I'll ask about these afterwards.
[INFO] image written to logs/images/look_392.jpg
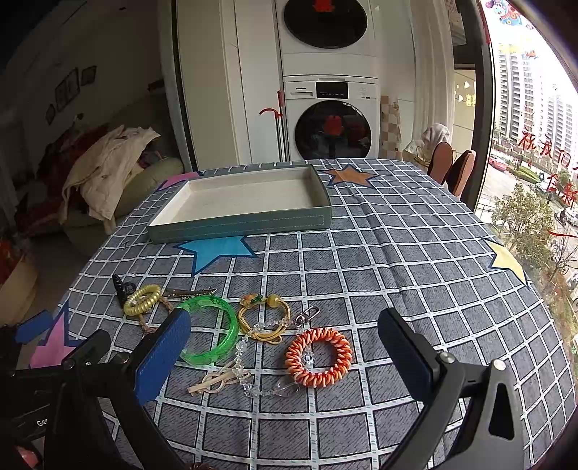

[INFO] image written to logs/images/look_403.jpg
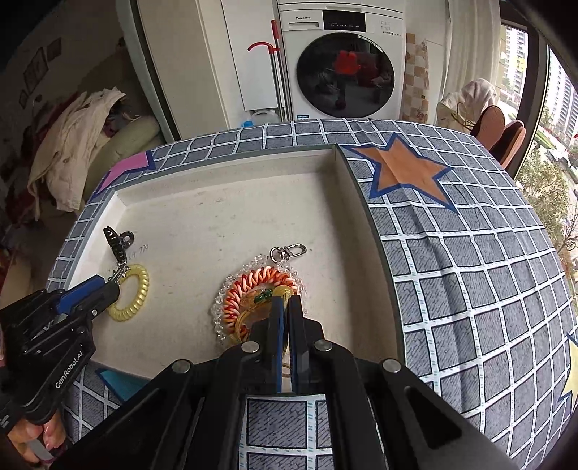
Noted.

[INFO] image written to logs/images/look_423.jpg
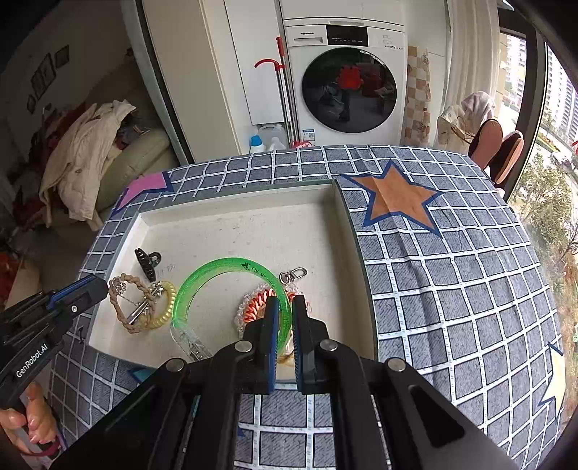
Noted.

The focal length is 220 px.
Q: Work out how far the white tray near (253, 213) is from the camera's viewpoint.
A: 281 millimeters
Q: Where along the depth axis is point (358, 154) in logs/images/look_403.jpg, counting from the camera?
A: 250 millimeters
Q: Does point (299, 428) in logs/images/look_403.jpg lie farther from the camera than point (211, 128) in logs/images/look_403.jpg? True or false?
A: false
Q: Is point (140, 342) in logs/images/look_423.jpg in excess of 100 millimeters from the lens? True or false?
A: true
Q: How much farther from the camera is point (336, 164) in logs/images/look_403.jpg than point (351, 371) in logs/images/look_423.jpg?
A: 148 millimeters
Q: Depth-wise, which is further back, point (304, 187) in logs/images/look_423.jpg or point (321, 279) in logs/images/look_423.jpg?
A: point (304, 187) in logs/images/look_423.jpg
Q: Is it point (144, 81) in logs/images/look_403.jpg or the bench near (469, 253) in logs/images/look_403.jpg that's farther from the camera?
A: point (144, 81) in logs/images/look_403.jpg
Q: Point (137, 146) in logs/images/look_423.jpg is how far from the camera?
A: 771 millimeters
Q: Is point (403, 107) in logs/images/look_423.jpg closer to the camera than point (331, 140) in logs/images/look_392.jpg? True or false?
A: true
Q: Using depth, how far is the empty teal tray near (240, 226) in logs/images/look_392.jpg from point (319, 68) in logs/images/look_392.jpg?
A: 1269 millimeters
